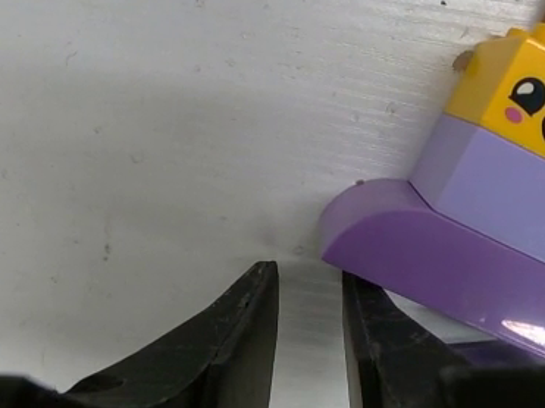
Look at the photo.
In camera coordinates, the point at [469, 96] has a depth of 0.12 m.
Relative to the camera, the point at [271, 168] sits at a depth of 0.15 m.
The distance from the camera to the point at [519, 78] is 0.11 m.
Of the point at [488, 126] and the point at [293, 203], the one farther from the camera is the point at [293, 203].
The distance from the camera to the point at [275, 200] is 0.15 m.
